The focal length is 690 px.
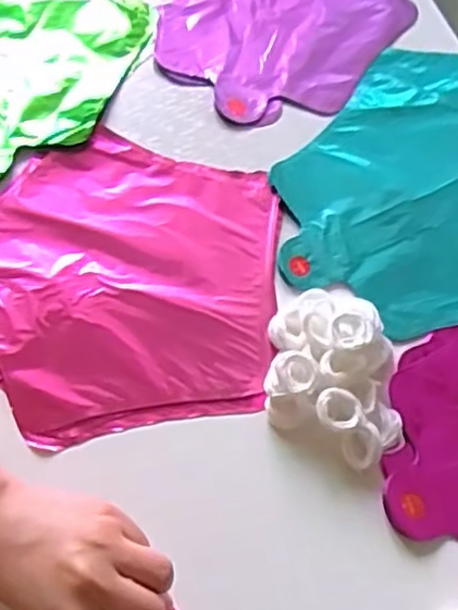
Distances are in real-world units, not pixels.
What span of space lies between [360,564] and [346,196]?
0.891 ft

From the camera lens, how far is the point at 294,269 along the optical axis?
0.509 meters

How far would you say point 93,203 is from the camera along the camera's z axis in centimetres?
50.9

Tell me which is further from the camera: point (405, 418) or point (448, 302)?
point (448, 302)

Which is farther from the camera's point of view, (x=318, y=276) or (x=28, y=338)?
(x=318, y=276)

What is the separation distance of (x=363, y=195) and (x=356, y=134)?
0.061 m

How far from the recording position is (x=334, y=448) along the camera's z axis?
44.6 cm

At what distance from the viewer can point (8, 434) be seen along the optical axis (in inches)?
16.79

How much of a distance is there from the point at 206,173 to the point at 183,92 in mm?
90

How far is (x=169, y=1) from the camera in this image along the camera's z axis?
2.091ft

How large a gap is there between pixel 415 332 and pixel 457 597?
173 mm

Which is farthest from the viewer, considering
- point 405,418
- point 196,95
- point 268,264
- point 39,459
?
point 196,95

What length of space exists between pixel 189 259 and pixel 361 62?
262mm

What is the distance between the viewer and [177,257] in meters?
0.495

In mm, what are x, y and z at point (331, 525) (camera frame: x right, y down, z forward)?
(62, 137, 437)

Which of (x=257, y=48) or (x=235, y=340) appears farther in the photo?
(x=257, y=48)

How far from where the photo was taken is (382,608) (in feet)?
1.367

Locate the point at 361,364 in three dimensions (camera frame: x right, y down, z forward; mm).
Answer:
(83, 39, 457)

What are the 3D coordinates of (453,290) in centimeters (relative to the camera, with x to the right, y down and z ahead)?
(15.9, -1.0, 52.2)

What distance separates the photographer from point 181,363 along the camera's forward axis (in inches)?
18.05

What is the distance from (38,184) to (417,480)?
334 mm

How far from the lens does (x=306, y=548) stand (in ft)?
1.413

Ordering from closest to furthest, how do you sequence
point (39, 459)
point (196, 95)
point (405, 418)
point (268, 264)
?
point (39, 459) < point (405, 418) < point (268, 264) < point (196, 95)
